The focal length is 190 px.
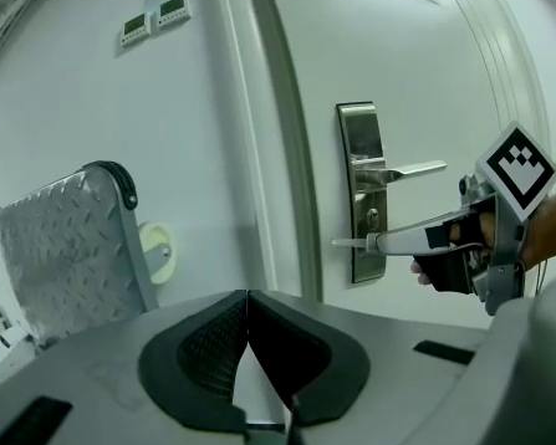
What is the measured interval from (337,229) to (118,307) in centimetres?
37.4

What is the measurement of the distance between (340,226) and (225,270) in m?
0.244

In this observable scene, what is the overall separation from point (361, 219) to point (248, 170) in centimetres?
21.7

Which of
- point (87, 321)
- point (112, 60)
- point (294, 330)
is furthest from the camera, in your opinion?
point (112, 60)

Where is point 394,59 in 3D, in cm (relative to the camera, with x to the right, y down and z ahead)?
(24.2, -30.0, 26.3)

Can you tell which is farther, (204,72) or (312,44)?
(204,72)

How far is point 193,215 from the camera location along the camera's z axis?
355mm

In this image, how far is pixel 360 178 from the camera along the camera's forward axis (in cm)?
30.8

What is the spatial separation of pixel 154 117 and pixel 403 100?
49.6 centimetres

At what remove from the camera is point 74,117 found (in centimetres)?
27.3

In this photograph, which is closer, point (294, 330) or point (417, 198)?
point (294, 330)

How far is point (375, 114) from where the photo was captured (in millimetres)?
283

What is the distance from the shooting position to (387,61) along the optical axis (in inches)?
10.43

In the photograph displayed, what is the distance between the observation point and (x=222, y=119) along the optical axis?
1.014ft

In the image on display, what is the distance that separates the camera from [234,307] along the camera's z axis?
91mm

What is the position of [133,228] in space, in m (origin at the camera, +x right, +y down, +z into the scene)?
(-0.179, 0.011, 0.193)

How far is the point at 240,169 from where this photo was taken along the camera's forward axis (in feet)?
1.096

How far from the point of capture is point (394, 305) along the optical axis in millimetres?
398

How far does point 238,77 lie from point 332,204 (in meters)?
0.282

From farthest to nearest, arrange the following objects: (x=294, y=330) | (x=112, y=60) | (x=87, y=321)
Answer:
(x=112, y=60) → (x=87, y=321) → (x=294, y=330)

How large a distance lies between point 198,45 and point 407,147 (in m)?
0.460

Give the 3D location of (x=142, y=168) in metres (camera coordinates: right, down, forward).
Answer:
(-0.287, -0.112, 0.324)

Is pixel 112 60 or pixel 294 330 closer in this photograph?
pixel 294 330
